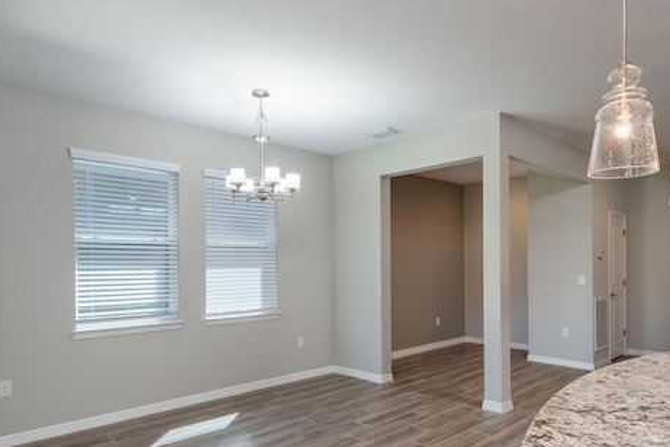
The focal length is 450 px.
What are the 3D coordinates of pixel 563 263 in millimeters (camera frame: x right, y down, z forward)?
(2979, 529, 5787)

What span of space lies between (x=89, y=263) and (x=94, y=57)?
172 centimetres

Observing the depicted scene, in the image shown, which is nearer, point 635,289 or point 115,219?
point 115,219

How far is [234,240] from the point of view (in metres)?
4.92

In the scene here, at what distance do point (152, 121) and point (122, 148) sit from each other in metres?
0.41

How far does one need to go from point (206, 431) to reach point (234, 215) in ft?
7.21

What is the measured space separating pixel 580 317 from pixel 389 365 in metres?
2.52

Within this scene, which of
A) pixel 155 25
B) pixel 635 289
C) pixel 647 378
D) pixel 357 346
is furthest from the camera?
pixel 635 289

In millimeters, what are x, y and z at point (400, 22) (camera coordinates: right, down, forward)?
(381, -1139, 2678)

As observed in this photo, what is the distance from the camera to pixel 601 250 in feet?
18.8

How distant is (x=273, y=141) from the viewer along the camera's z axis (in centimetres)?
523

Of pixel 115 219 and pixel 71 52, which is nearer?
pixel 71 52

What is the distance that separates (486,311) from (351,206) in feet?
6.93

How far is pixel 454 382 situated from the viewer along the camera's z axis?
507 cm

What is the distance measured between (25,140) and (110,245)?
1.03m

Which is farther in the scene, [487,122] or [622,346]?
[622,346]

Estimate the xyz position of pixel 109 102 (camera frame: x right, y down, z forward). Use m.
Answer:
(-1.93, -1.03, 4.06)

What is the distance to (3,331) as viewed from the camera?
11.4ft

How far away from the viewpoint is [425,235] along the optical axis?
7.21m

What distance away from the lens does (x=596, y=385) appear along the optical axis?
166 centimetres

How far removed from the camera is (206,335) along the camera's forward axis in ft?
15.0

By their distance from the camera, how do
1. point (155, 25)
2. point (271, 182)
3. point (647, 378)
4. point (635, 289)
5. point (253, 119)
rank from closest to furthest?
point (647, 378)
point (155, 25)
point (271, 182)
point (253, 119)
point (635, 289)

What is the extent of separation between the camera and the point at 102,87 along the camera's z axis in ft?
12.2
